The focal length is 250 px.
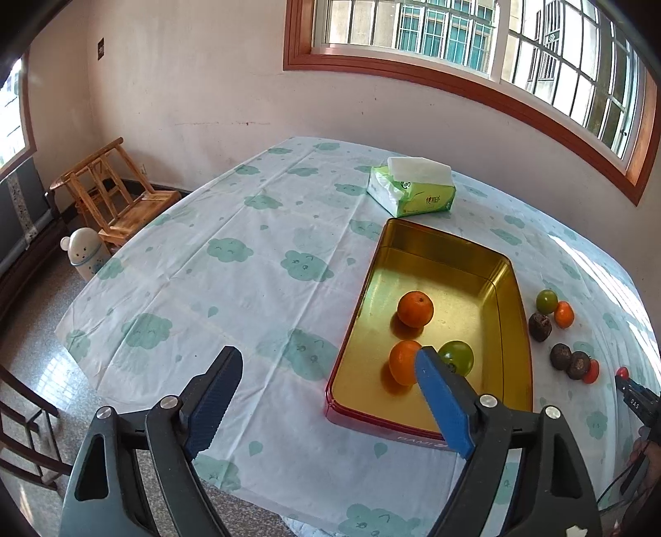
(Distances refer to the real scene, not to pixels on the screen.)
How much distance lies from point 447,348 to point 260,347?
172 millimetres

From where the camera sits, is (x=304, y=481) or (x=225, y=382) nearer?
(x=225, y=382)

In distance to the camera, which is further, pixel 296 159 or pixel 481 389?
pixel 296 159

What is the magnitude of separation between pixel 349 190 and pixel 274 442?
0.410 m

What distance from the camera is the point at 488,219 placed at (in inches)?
16.95

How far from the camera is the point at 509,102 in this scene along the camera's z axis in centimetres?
50.5

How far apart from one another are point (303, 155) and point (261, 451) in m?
0.591

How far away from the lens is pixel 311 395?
20.0cm

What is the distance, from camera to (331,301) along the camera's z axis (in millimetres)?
270

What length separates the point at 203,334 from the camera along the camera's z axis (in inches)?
9.02

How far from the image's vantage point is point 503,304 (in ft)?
0.862

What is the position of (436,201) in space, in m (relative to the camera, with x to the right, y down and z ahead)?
(0.181, -0.133, 0.387)

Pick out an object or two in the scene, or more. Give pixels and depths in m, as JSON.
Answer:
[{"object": "gold tin", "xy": [510, 330], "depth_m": 0.228}]

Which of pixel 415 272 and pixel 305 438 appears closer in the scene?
pixel 305 438

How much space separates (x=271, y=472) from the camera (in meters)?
0.152

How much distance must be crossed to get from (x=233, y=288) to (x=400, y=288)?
0.191 metres

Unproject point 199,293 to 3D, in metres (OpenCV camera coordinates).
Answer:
(-0.147, 0.014, 0.263)

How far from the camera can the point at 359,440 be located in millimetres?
175
